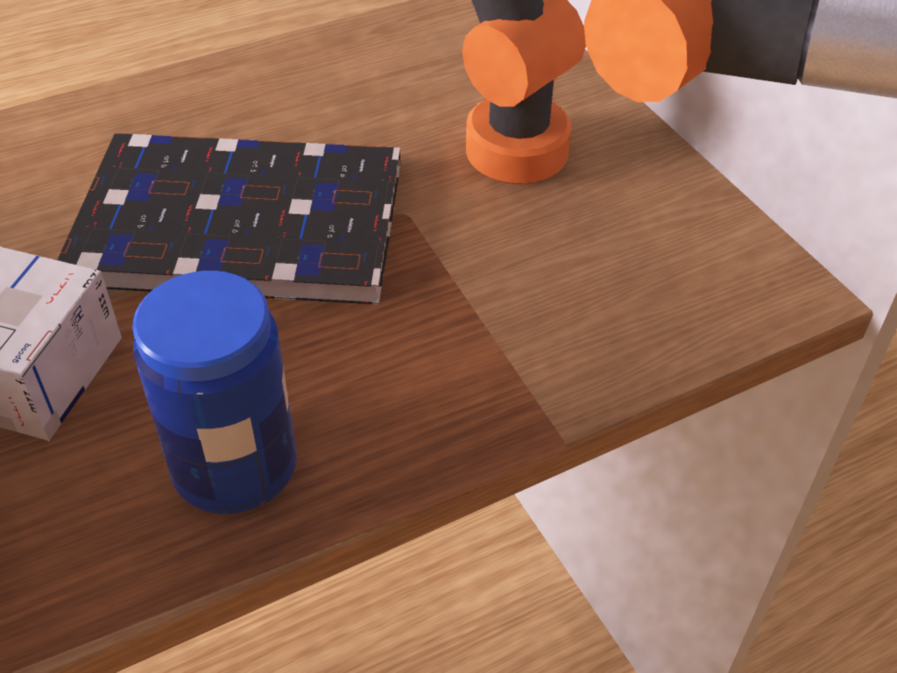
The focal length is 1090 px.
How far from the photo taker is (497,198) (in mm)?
881

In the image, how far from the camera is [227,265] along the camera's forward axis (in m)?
0.797

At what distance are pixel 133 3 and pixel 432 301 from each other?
2060 millimetres

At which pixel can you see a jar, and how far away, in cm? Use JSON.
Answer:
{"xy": [216, 390], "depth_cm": 58.5}

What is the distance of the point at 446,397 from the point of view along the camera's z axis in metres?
0.740

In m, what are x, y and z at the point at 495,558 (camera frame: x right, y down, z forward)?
(0.067, 0.319, 1.565)

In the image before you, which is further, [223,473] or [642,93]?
[223,473]

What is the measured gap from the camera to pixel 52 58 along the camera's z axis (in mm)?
2411

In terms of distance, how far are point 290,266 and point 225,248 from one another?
0.054 metres

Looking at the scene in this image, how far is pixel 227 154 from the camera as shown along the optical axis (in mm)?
885

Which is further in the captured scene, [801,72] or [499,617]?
[499,617]

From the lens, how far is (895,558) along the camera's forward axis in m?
1.573

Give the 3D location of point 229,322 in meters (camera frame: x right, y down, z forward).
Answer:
(-0.119, -0.008, 0.592)

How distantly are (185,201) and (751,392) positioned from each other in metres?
0.518

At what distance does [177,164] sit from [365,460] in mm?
323

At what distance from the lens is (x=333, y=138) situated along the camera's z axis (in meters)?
0.932

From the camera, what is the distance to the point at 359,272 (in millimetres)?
793
